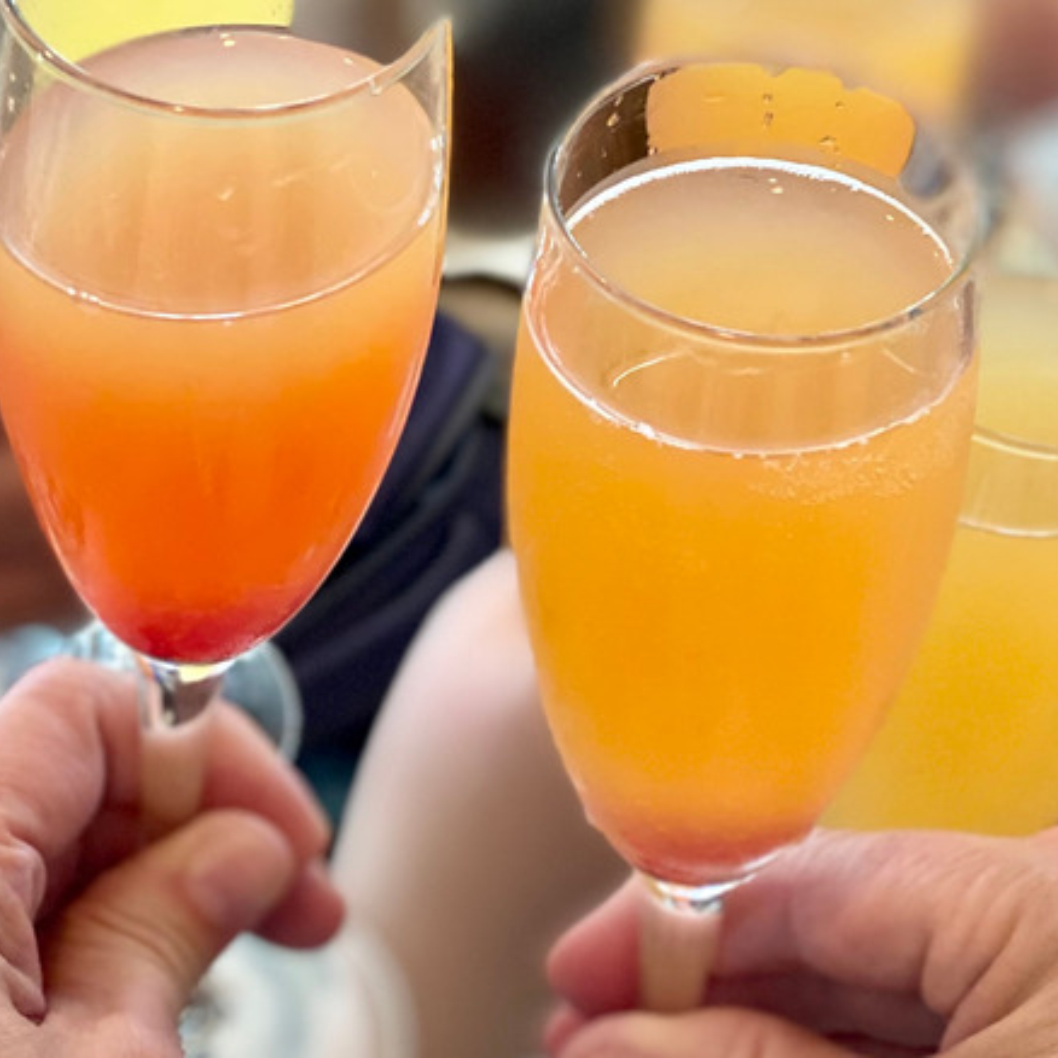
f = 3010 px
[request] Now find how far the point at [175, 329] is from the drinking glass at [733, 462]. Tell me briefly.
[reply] It comes to 2.8 inches.
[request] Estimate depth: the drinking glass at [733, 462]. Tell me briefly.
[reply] I'd estimate 14.1 inches.
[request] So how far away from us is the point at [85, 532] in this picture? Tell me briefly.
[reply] Somewhere near 15.3 inches.
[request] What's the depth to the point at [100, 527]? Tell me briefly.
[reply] Roughly 15.2 inches from the viewpoint.
